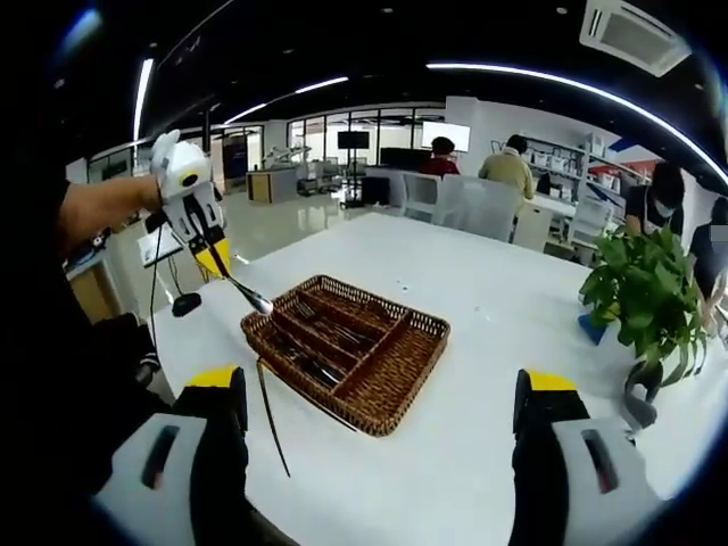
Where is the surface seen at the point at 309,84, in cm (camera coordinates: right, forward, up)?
(-139.6, 378.5, 370.7)

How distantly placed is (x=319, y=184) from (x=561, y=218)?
5492 millimetres

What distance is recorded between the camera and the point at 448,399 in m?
0.342

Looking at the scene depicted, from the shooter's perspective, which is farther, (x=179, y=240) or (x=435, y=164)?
(x=435, y=164)

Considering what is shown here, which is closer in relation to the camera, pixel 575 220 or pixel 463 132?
pixel 575 220

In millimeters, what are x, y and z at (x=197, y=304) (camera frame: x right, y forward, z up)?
(-499, 520, -111)

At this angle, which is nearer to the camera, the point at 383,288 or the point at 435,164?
the point at 383,288

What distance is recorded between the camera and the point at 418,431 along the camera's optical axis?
0.292m

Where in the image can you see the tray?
(348, 346)

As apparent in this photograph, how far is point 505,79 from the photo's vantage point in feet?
10.017

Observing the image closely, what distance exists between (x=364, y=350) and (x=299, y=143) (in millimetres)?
7021

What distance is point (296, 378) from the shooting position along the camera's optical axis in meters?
0.339

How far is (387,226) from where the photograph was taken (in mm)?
1108

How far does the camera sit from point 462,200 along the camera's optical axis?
47.39 inches

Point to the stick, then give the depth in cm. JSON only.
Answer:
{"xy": [272, 416], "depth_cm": 29.6}

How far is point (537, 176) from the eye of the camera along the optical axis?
4.010 metres

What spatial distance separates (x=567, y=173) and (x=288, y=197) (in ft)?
20.199

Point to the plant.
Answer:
(646, 298)

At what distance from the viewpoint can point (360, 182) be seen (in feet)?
17.167

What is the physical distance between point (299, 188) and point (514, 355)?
607.4 cm
